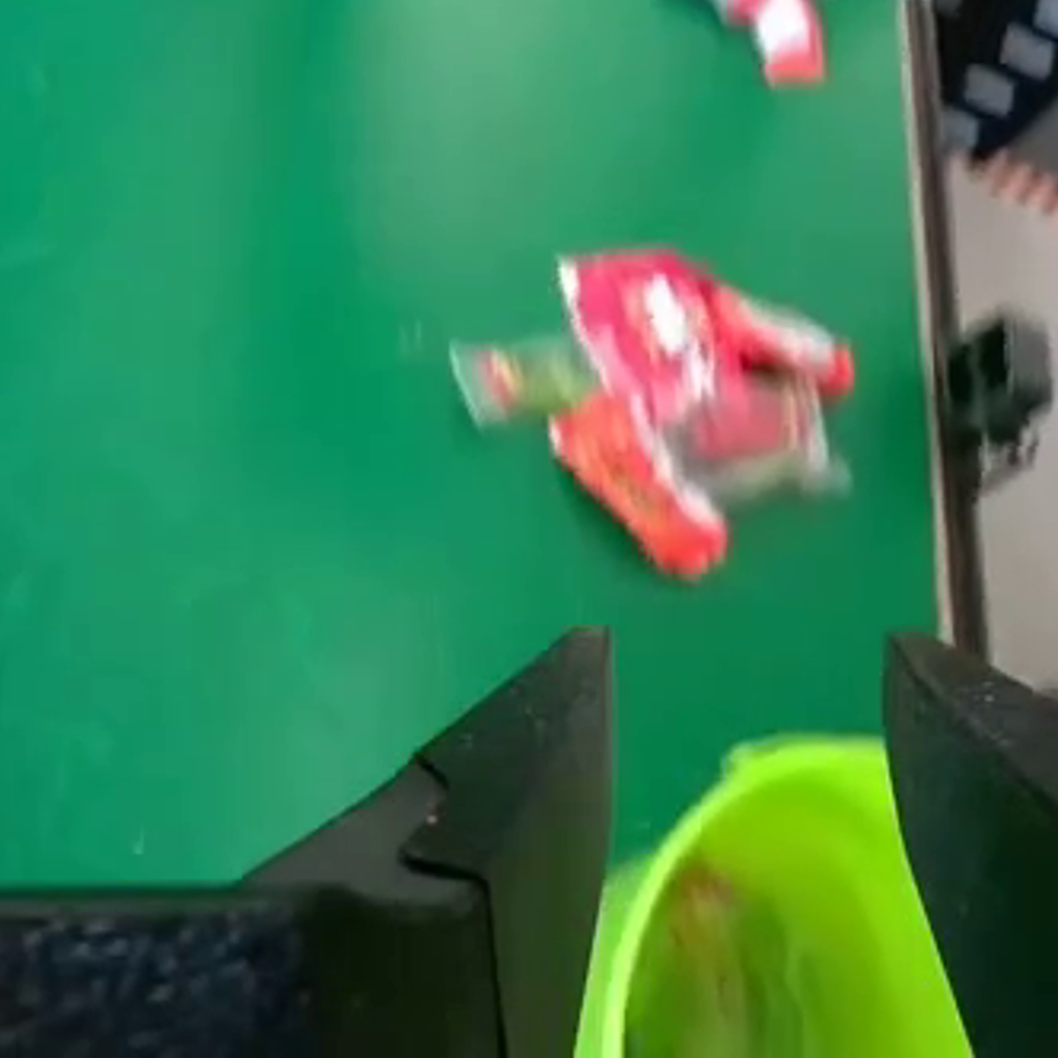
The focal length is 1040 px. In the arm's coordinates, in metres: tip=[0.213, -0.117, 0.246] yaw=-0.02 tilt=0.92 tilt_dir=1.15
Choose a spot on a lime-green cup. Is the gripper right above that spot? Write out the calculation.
Lime-green cup: pixel (782, 932)
Spot straight below the gripper: (317, 892)
Offset right in the picture: about 0.156 m
Offset up in the picture: about -0.007 m
Picture right, in the arm's axes = (cos(yaw), sin(yaw)) = (cos(-0.02), sin(-0.02)) = (1.000, -0.020)
Picture up, in the arm's axes = (-sin(yaw), cos(yaw)) = (0.020, 1.000)
Move = offset right * picture right + offset up * picture up = 0.156 * (1.000, -0.020) + (-0.007) * (0.020, 1.000) = (0.156, -0.010) m
Target = tip + move = (0.213, -0.117) + (0.156, -0.010) = (0.369, -0.127) m
Distance to move = sqrt(0.156^2 + (-0.010)^2) = 0.156 m
Lined up (within 0.02 m)? 0.156 >= 0.02, so no
